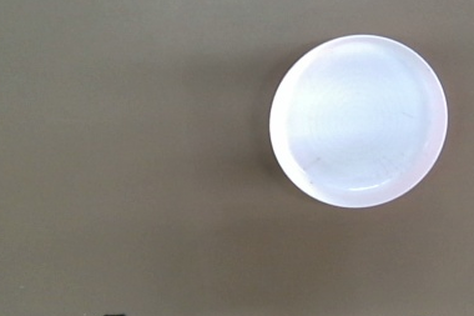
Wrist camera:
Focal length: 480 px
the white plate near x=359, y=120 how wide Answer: 0.186 metres
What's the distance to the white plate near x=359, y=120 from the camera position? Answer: 0.515 metres
